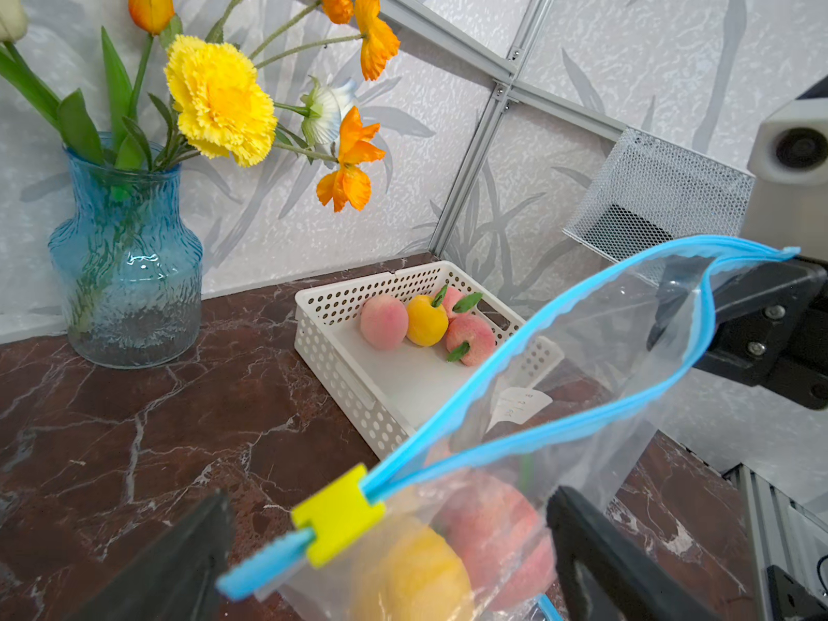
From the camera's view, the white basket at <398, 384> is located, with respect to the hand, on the right.
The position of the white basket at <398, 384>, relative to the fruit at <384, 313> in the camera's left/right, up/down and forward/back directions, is 2.0 centimetres right, 9.2 centimetres down and 1.0 centimetres back.
